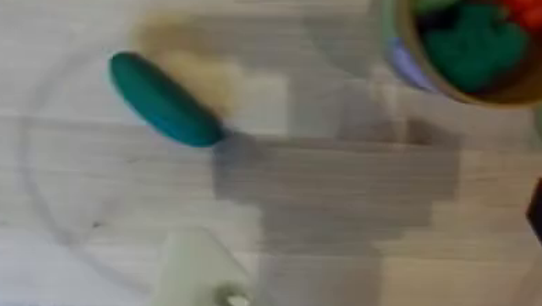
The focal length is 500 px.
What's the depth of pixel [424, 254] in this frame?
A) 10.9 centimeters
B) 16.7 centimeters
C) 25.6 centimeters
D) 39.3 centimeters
D
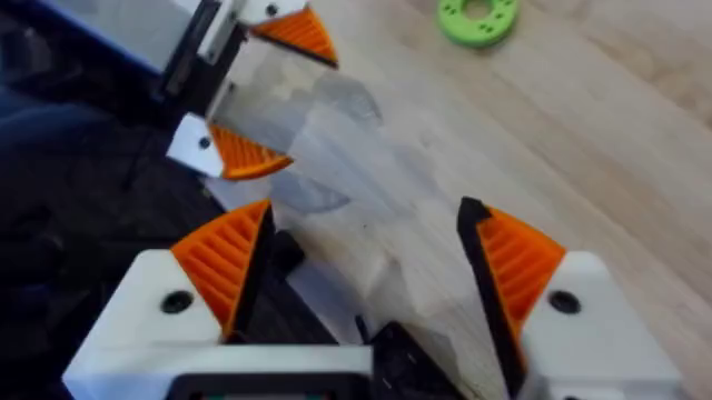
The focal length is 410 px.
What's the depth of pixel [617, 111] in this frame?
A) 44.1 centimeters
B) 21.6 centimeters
A
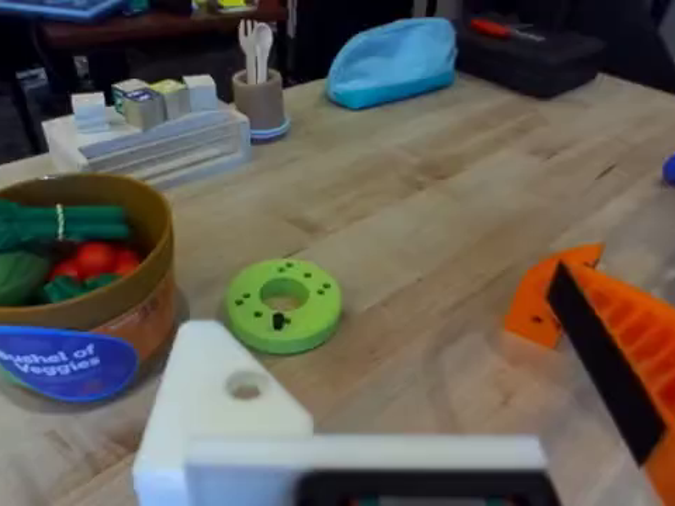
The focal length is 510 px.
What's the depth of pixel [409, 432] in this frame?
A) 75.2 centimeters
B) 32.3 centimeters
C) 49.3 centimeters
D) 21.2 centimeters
B
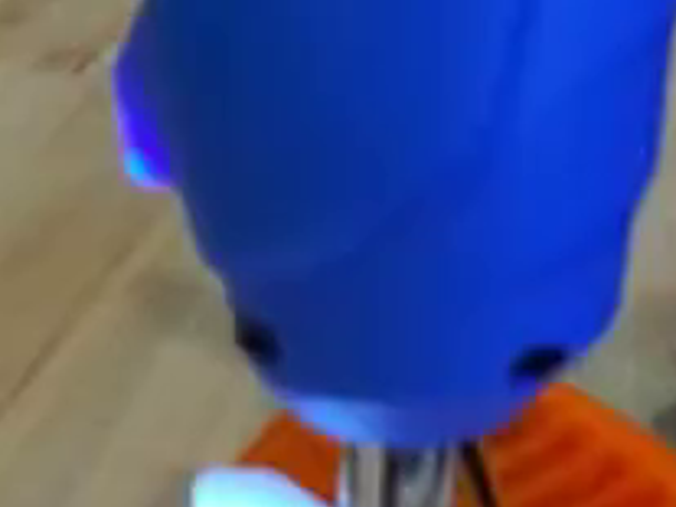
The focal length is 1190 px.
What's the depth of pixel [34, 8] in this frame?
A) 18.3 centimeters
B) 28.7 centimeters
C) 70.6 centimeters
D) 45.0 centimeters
C
